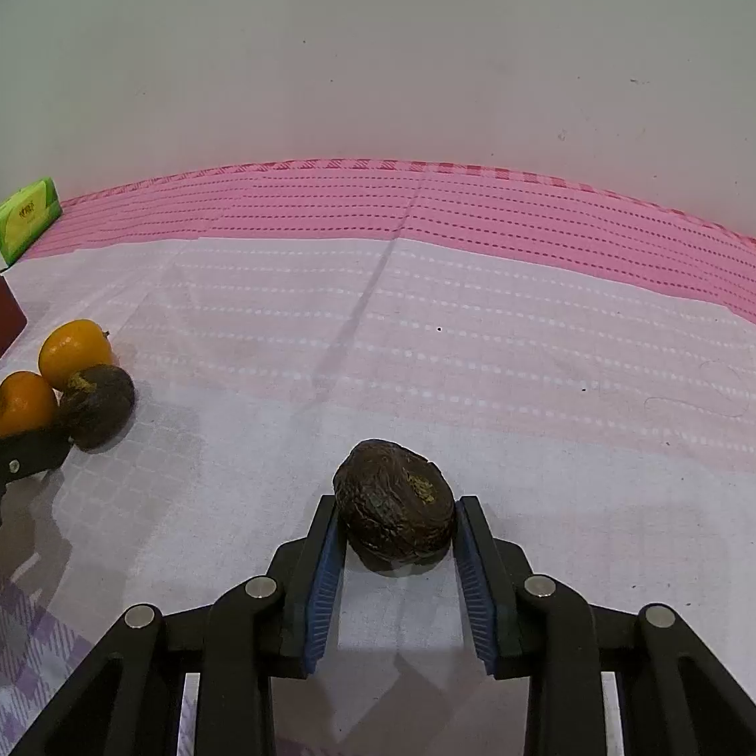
Wedging a spacer between the small orange at (80, 345) and the wrinkled dark fruit at (395, 501), should it be placed just right or left of the small orange at (80, 345) in the image?
right

To close the gap between the wrinkled dark fruit at (395, 501) and the small orange at (80, 345) by moving only the small orange at (80, 345), which way should the arm slide it in the image, left or right?
right

